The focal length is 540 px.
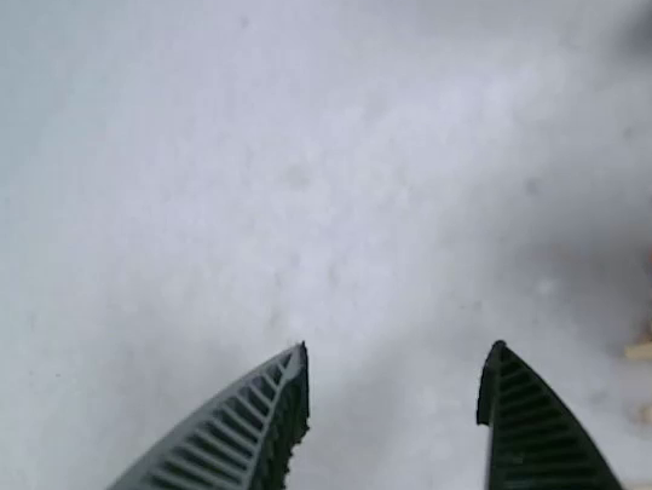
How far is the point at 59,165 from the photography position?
0.260 metres

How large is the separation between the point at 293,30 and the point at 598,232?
0.497 feet

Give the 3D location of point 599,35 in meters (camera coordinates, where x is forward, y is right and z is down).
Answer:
(0.191, 0.095, -0.073)

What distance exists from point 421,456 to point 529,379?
0.215 ft

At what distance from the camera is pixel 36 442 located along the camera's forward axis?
20.8cm

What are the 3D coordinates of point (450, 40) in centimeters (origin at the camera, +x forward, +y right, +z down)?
(21.1, 4.8, -7.8)

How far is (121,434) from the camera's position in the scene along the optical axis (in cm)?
19.7

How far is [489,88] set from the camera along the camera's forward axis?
0.650 feet

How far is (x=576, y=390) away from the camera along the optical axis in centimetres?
15.3

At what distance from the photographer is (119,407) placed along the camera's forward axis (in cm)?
20.1

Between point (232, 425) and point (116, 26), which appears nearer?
point (232, 425)

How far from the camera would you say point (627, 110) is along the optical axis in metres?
0.178

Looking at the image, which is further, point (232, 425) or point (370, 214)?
point (370, 214)

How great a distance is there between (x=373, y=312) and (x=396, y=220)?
0.111 feet

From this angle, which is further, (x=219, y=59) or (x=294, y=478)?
(x=219, y=59)

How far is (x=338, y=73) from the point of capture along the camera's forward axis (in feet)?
0.737

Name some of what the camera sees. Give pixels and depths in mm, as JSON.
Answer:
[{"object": "bare white bench", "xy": [254, 154], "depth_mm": 224}]

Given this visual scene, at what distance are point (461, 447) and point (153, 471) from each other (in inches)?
4.00
